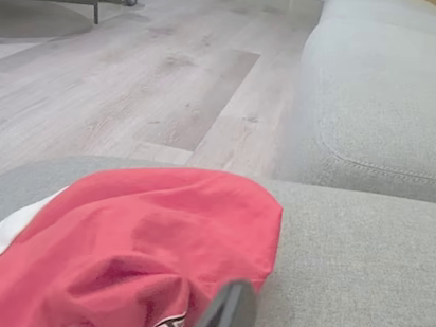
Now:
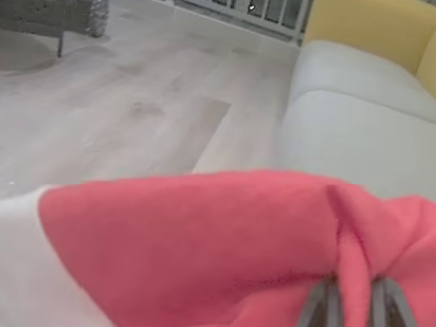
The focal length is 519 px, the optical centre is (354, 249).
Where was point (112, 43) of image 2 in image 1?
[146, 10]
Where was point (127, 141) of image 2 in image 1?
[160, 88]
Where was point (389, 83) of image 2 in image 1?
[413, 12]
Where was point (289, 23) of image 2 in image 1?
out of view
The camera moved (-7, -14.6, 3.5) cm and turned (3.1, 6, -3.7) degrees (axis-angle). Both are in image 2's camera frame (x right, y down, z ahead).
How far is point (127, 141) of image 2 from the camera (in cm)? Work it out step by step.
Match in image 1: (160, 88)
Lens distortion: small
Without the rotation = (160, 88) rotated by (-3.1, -6, 3.7) degrees = (110, 98)
Shift in y = 98 - 141 = -43 px
Pixels from centre = 98 - 249 = -151 px
Depth = (focal length * move down - pixels from centre * move ahead) / shift = (519 * (-14.6) - (-151) * 3.5) / (-43) = (-7577.4 - (-528.5)) / (-43) = -7048.9 / (-43) = 163.9 cm
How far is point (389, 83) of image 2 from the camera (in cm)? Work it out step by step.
Match in image 1: (413, 12)
Lens distortion: small
Without the rotation = (413, 12) rotated by (-3.1, -6, 3.7) degrees = (372, 49)
Shift in y = 49 - 83 = -34 px
Pixels from centre = 49 - 249 = -200 px
Depth = (focal length * move down - pixels from centre * move ahead) / shift = (519 * (-14.6) - (-200) * 3.5) / (-34) = (-7577.4 - (-700)) / (-34) = -6877.4 / (-34) = 202.3 cm
